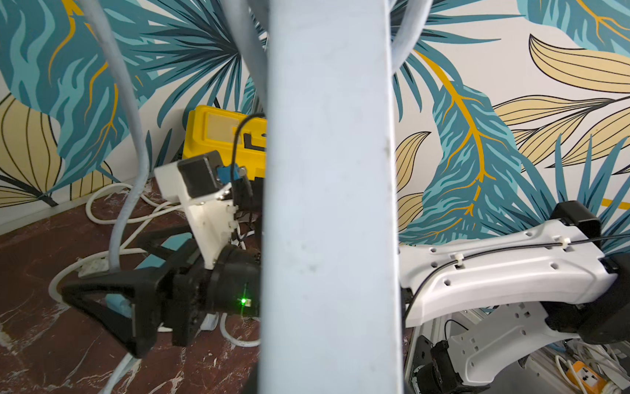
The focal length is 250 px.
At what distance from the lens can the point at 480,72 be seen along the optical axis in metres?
0.504

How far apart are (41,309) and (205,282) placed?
355 millimetres

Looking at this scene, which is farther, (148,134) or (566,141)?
(148,134)

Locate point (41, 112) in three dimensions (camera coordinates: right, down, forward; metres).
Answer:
(-0.440, -0.129, 0.412)

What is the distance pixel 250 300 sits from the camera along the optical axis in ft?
0.758

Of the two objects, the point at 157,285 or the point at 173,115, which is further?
the point at 173,115

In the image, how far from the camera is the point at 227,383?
1.348 feet

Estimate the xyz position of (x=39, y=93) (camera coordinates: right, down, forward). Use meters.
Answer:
(-0.428, -0.152, 0.398)

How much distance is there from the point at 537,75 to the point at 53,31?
2.699ft

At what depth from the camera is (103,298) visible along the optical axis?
0.211m

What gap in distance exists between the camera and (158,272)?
20.4cm

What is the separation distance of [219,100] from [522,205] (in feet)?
2.679

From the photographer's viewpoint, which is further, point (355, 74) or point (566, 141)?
point (566, 141)

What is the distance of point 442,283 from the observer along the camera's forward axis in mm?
236

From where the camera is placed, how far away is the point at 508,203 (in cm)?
57.6

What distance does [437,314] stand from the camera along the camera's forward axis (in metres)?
0.242

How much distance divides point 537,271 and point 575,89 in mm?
441
